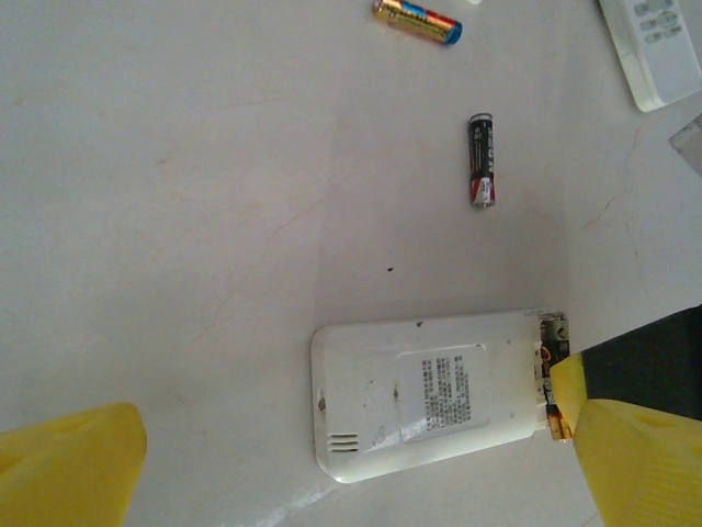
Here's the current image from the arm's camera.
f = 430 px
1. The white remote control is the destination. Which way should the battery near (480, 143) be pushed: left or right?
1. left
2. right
2
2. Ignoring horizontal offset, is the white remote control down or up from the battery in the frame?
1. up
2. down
1
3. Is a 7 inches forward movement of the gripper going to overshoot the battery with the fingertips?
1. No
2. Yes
2
